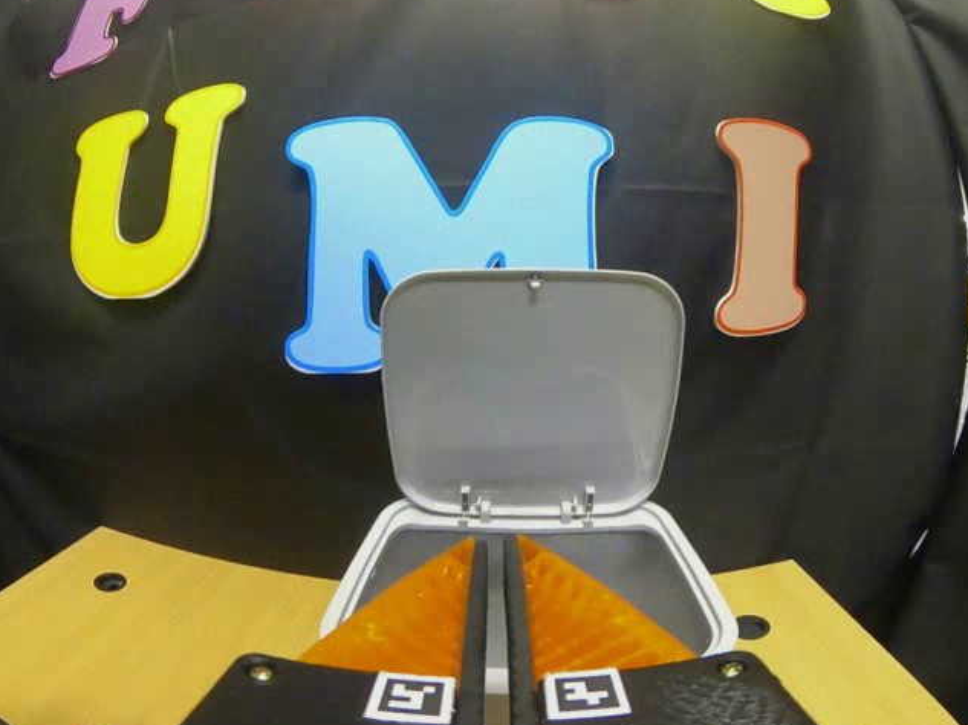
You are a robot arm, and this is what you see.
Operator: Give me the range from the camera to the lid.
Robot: That's 30.7 centimeters.
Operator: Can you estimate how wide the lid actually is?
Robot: The lid: about 19.4 centimeters.
